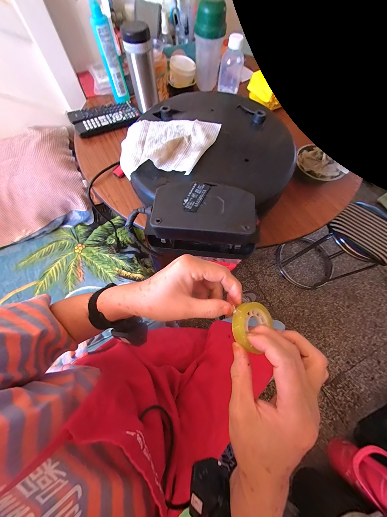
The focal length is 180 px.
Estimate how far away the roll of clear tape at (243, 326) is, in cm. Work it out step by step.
Opposite edges: (252, 302), (252, 353)
Actual size ~ 6.0 cm
Apparent size = 353 - 302 = 51 px
Depth = focal length * actual size / apparent size = 180 * 6.0 / 51 = 21.2 cm
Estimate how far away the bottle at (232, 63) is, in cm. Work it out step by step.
Opposite edges: (237, 32), (226, 92)
Actual size ~ 18.5 cm
Apparent size = sqrt((237 - 226)**2 + (92 - 32)**2) = 61 px
Depth = focal length * actual size / apparent size = 180 * 18.5 / 61 = 54.6 cm
